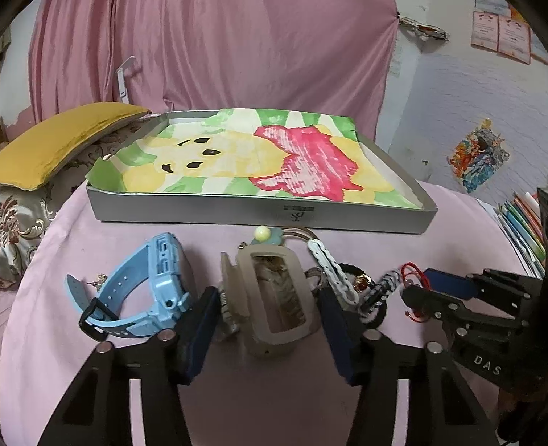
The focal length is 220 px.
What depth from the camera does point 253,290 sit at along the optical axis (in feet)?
0.346

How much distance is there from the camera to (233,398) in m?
0.088

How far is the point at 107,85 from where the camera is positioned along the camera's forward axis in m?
0.846

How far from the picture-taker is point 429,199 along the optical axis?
212mm

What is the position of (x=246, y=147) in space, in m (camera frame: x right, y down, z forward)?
(-0.038, -0.106, 0.298)

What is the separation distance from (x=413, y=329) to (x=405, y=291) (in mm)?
32

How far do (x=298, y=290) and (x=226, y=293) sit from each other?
38mm

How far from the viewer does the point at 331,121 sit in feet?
1.189

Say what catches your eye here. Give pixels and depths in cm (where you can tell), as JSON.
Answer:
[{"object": "light blue watch", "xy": [142, 291], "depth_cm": 12.4}, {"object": "white chain clip", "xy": [331, 269]}, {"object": "shallow grey box", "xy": [258, 215], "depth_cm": 17.0}, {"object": "yellow pillow", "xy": [55, 142]}]

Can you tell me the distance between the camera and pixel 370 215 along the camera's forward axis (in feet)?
0.597

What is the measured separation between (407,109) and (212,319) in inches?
64.18

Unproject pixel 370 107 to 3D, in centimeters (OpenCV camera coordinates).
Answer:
(60.0, -72.3, 116.5)

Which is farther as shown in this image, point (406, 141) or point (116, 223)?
point (406, 141)

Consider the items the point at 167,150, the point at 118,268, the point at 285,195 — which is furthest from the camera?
the point at 167,150

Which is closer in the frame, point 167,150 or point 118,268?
point 118,268

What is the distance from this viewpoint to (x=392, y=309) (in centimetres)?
14.4

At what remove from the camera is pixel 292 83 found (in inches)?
41.58

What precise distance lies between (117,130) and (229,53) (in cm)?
74.3
